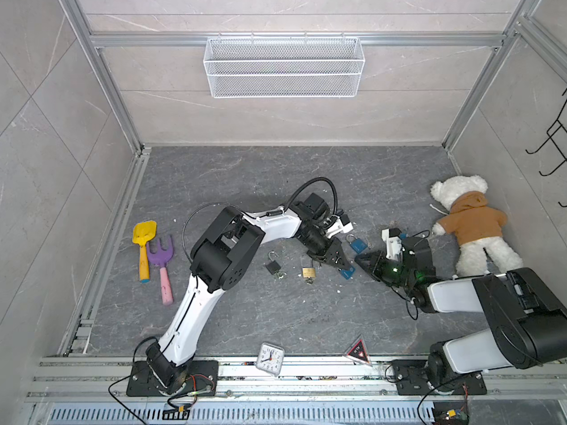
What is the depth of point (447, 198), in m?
1.009
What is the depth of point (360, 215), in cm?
103.4
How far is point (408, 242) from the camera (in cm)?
76.8
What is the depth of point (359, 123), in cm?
120.0
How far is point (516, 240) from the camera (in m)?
0.939
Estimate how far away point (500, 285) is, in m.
0.491
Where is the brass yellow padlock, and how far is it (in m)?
(308, 272), 0.911 m
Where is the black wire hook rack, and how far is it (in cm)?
(562, 165), 76.3 cm
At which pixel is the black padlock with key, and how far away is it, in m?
(274, 268), 0.917 m
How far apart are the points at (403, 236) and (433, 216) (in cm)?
23.8
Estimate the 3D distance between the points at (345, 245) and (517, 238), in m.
0.489
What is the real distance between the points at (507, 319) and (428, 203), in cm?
63.9
